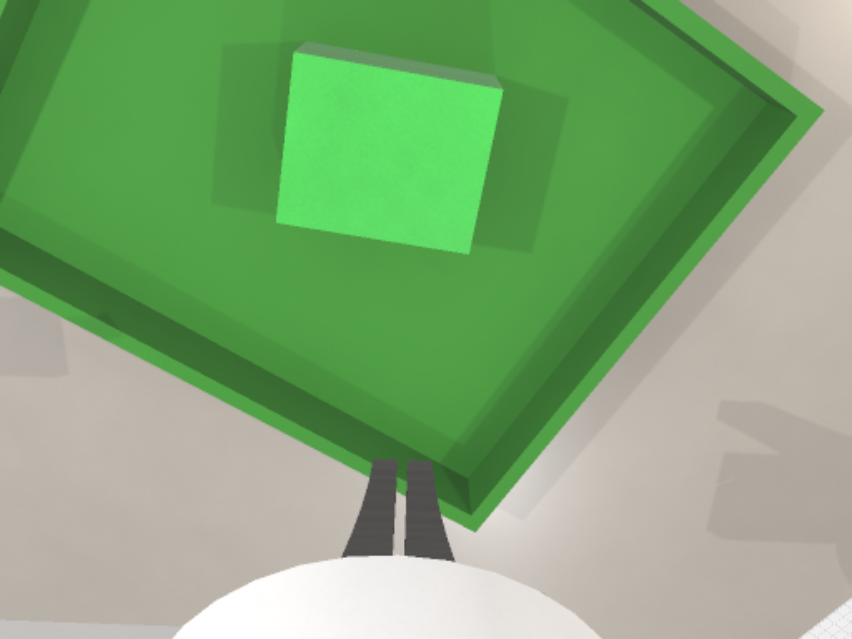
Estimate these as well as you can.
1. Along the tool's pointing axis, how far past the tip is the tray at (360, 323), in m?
0.12 metres
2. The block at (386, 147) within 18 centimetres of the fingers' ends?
Yes
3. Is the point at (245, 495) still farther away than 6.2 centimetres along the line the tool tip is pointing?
Yes
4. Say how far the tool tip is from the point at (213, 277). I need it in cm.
14 centimetres
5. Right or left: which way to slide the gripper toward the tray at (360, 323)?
Left
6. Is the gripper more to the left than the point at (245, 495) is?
No
